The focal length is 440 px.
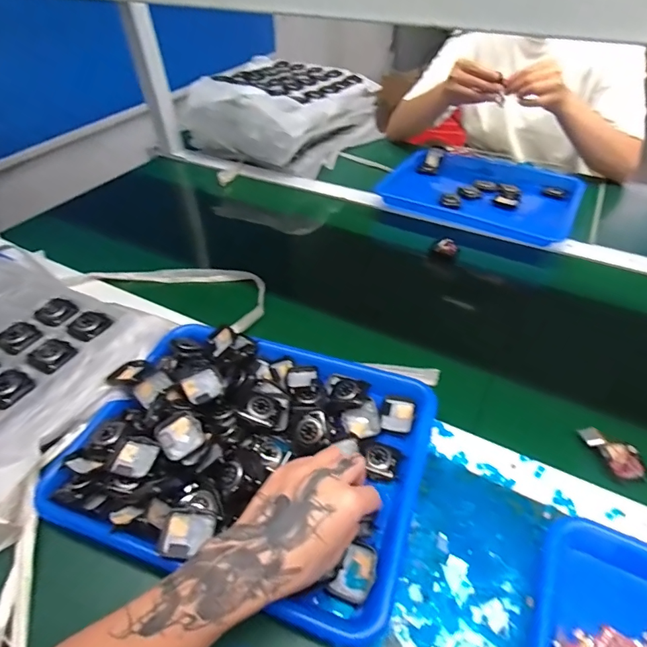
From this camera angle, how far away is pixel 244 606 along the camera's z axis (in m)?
0.297

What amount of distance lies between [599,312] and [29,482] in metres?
0.853

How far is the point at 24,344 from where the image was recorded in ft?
1.647

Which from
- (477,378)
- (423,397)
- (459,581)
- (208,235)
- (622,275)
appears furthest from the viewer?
(208,235)

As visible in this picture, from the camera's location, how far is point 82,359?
0.478 meters

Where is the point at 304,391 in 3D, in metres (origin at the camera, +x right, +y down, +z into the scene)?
(-0.019, 0.072, 0.473)

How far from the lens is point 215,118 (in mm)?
916

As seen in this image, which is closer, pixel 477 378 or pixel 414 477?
pixel 414 477

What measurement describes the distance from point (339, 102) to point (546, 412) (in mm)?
721

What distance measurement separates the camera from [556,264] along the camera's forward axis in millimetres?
781

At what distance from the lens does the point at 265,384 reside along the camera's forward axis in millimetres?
485

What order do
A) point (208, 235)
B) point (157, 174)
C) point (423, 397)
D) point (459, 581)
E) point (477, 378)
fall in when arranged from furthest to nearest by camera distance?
point (208, 235), point (157, 174), point (477, 378), point (423, 397), point (459, 581)

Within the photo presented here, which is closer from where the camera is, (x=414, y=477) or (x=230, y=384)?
(x=414, y=477)

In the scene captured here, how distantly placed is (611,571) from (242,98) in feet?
3.006

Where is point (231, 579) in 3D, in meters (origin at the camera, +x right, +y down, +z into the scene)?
(-0.060, 0.168, 0.299)

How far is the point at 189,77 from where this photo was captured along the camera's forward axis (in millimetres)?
1032

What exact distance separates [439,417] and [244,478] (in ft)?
0.711

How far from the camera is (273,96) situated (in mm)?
851

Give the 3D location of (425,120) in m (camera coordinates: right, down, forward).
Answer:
(0.217, -0.428, 0.907)

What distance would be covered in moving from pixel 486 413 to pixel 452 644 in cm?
22.3

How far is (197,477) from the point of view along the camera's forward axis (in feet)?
1.351

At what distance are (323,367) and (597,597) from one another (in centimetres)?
31.3
